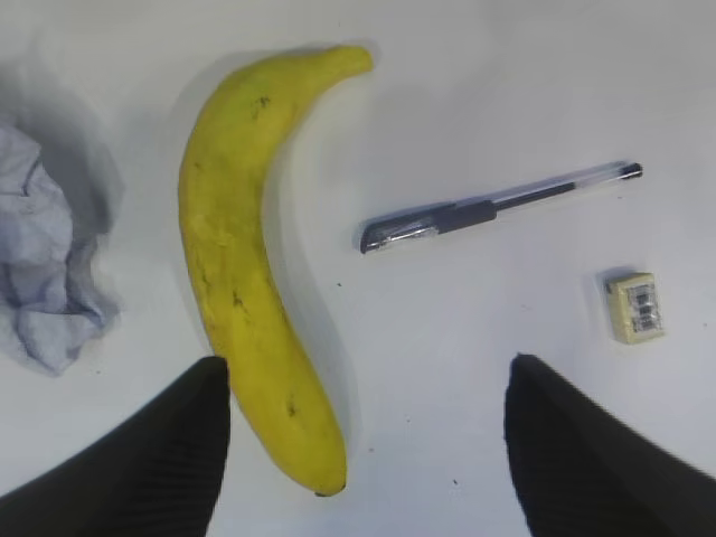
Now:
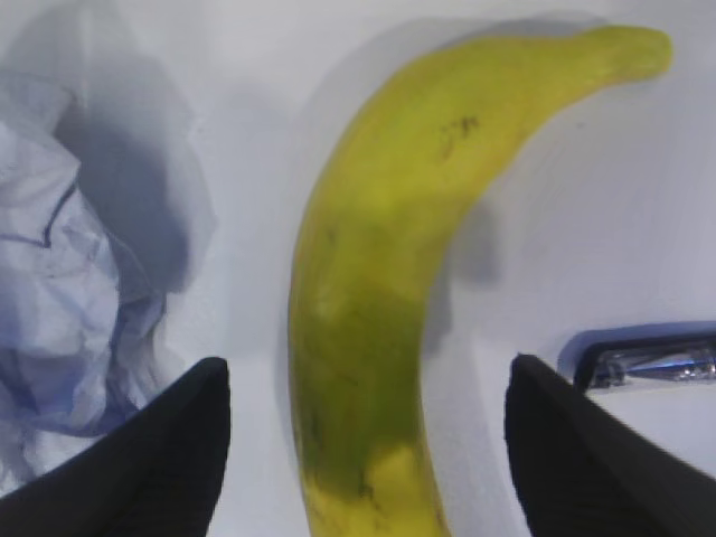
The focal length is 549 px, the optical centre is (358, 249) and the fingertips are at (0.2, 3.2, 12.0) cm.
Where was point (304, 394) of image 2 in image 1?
[196, 260]
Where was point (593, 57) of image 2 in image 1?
[328, 63]
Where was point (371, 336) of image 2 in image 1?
[230, 219]
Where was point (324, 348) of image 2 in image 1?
[203, 228]
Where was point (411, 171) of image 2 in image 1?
[237, 128]
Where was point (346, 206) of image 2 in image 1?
[203, 150]
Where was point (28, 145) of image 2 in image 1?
[10, 137]
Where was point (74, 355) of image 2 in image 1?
[45, 264]
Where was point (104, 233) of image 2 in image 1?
[59, 186]
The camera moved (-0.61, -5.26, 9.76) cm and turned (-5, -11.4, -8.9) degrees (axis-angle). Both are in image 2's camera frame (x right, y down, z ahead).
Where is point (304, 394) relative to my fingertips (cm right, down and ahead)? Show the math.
Match in image 1: (196, 260)
Lens distortion: small
Without the rotation = (196, 260) rotated by (5, 11.4, 8.9) degrees = (313, 196)
Disparity in y = 196 - 394 = -198 px
Pixels from centre = 196 - 249 = -53 px
Depth = (focal length * move down - pixels from centre * move ahead) / disparity = (549 * (-5.26) - (-53) * 9.76) / (-198) = (-2887.74 - (-517.28)) / (-198) = -2370.46 / (-198) = 12.0 cm
Right of the camera = (x - centre x) * depth / focal length = (304 - 358) * 12.0 / 549 = -1.2 cm
Down from the camera = (y - centre y) * depth / focal length = (394 - 249) * 12.0 / 549 = 3.2 cm
Offset = (right, down, depth) - fingertips = (-1.2, 3.2, 12.0) - (0.2, 3.2, 12.0) = (-1.4, 0.0, 0.0) cm
Between the fingers? yes
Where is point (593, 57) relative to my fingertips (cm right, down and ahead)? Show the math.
Match in image 1: (328, 63)
Lens distortion: small
Without the rotation = (328, 63) rotated by (5, 11.4, 8.9) degrees = (473, 11)
Disparity in x = 473 - 593 = -120 px
Pixels from centre = 473 - 358 = 115 px
Depth = (focal length * move right - pixels from centre * move ahead) / disparity = (549 * (-0.61) - 115 * 9.76) / (-120) = (-334.89 - 1122.4) / (-120) = -1457.29 / (-120) = 12.1 cm
Right of the camera = (x - centre x) * depth / focal length = (593 - 358) * 12.1 / 549 = 5.2 cm
Down from the camera = (y - centre y) * depth / focal length = (57 - 249) * 12.1 / 549 = -4.2 cm
Offset = (right, down, depth) - fingertips = (5.2, -4.2, 12.1) - (0.2, 3.2, 12.0) = (5.0, -7.4, 0.1) cm
Between the fingers? no
